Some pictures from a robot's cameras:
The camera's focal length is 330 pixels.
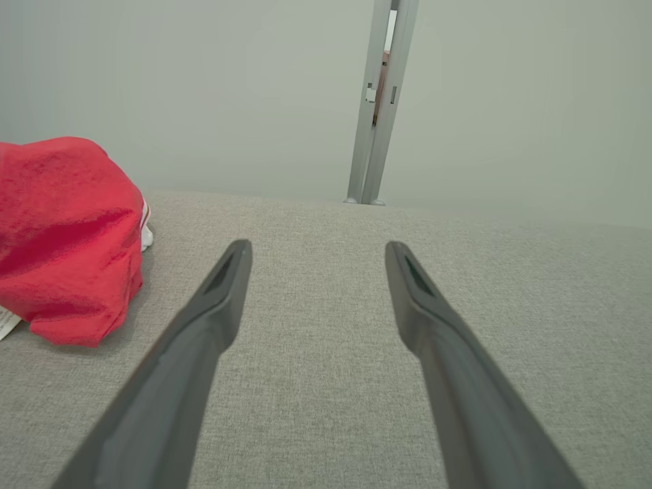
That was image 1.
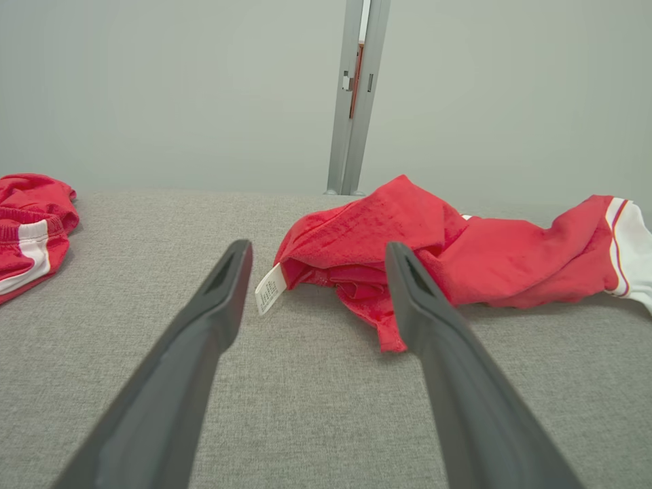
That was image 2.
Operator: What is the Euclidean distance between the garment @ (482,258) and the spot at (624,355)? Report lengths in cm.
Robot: 13.1 centimeters.
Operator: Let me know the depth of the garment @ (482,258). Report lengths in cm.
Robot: 26.4 centimeters.
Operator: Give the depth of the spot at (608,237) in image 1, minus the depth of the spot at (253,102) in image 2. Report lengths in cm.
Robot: -17.8 centimeters.
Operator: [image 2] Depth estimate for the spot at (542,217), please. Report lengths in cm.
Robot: 47.5 centimeters.
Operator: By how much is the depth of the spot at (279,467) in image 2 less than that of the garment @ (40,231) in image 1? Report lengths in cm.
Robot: 4.0 centimeters.
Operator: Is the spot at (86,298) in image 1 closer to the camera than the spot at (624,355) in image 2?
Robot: Yes.
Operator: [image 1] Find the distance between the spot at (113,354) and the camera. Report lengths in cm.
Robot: 22.3 centimeters.
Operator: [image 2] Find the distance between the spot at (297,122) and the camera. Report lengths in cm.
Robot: 69.9 centimeters.
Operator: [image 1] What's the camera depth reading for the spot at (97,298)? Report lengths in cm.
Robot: 21.5 centimeters.
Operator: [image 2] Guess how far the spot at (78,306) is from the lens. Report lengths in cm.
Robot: 23.9 centimeters.
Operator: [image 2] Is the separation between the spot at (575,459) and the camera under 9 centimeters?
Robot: No.
